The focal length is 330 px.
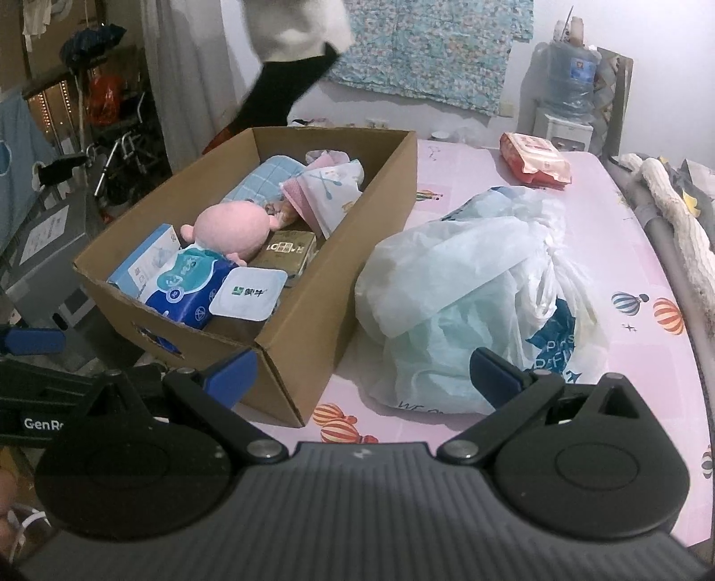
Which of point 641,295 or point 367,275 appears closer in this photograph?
point 367,275

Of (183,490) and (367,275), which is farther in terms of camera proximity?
(367,275)

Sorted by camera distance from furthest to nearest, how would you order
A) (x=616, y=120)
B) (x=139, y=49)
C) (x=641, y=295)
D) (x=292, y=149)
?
1. (x=139, y=49)
2. (x=616, y=120)
3. (x=292, y=149)
4. (x=641, y=295)

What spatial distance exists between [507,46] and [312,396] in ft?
6.049

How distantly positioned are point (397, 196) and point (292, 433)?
0.285 m

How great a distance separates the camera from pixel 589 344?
22.8 cm

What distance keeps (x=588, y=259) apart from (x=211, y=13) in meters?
1.629

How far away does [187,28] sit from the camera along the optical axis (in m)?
1.044

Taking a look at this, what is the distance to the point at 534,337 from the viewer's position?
217 millimetres

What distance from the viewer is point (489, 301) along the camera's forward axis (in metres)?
0.223

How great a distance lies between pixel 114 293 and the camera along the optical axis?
0.780 ft

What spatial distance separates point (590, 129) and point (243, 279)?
1.734 meters

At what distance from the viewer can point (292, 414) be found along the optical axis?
242mm

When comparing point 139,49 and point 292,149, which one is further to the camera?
point 139,49

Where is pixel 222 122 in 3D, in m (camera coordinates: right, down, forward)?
(-0.662, -0.722, 1.391)

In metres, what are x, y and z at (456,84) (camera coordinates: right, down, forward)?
(0.501, -1.018, 1.551)

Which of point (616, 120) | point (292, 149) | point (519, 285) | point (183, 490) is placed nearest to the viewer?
point (183, 490)

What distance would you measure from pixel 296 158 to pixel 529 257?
42.2 centimetres

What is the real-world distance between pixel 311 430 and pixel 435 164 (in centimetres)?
54.9

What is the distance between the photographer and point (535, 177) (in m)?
0.529

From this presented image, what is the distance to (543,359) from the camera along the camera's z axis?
0.215 metres

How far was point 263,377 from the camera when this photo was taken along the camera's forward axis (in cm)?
21.0

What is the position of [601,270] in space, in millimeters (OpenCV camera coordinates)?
(324, -7, 375)
